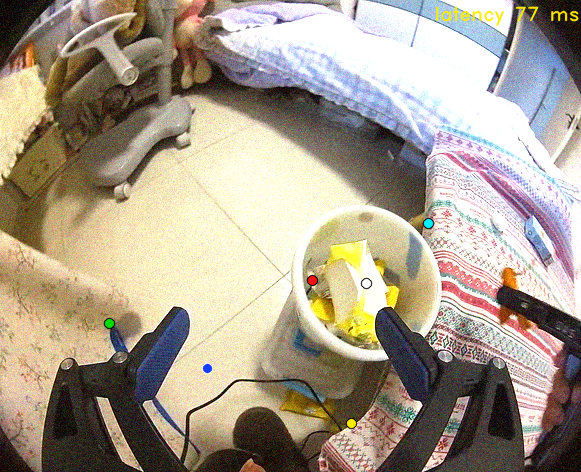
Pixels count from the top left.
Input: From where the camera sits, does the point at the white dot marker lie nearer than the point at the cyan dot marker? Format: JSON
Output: {"result": true}
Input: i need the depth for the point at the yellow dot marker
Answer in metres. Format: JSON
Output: {"result_m": 0.350}
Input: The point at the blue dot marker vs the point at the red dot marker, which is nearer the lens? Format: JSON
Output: {"result": "point at the red dot marker"}
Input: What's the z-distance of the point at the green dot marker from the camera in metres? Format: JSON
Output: {"result_m": 0.330}
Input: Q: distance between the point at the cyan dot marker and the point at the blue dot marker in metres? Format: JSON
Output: {"result_m": 0.503}
